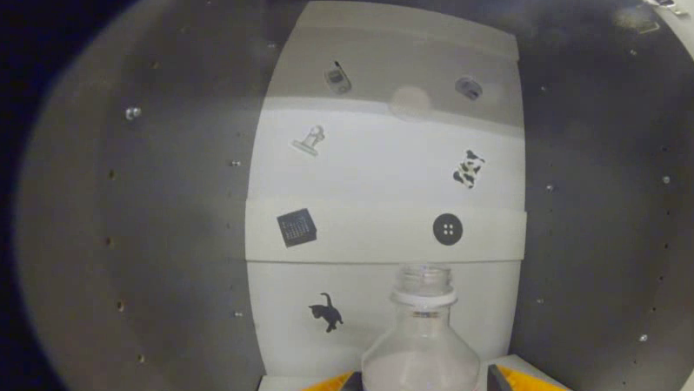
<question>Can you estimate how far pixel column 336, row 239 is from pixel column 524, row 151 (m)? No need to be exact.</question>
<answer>~0.31 m.</answer>
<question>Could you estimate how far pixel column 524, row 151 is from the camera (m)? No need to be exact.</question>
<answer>~0.35 m.</answer>
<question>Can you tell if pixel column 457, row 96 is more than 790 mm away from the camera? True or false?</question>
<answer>False.</answer>
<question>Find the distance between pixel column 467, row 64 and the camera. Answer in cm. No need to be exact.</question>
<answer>~37 cm.</answer>
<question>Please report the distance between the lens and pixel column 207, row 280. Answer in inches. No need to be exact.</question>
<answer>~8 in.</answer>
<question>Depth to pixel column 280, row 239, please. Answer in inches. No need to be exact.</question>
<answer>~12 in.</answer>
